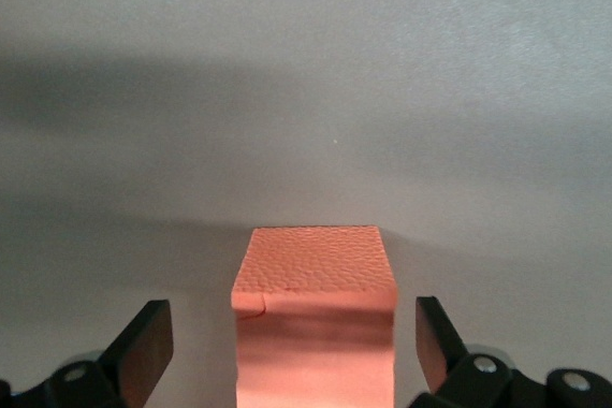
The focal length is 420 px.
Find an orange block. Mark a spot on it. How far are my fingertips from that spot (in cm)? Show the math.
Where the fingertips would meet: pixel (294, 303), depth ≈ 16.4 cm
Orange block: pixel (314, 294), depth ≈ 14.3 cm
Forward = object depth - fingertip depth = 14.3 - 16.4 = -2.1 cm
Right of the fingertips ≈ 0.8 cm
Down from the fingertips ≈ -1.1 cm
Distance = √(forward² + right² + down²) = √((-2.1)² + 0.8² + (-1.1)²) = 2.5 cm
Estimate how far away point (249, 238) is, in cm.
20.2
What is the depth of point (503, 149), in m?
0.19
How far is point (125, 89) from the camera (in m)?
0.19
